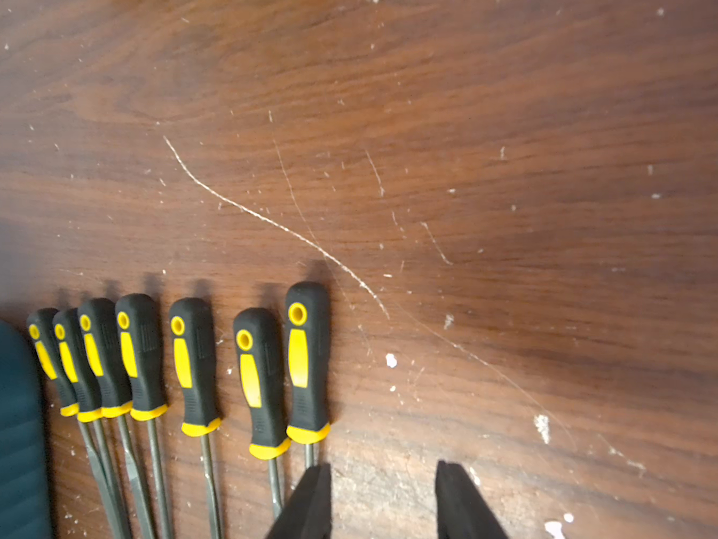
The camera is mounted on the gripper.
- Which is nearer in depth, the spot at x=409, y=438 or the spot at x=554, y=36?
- the spot at x=554, y=36
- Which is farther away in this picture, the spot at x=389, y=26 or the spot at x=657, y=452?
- the spot at x=389, y=26
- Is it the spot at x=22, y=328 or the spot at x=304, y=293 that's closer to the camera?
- the spot at x=304, y=293
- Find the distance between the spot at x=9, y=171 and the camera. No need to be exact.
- approx. 25 centimetres
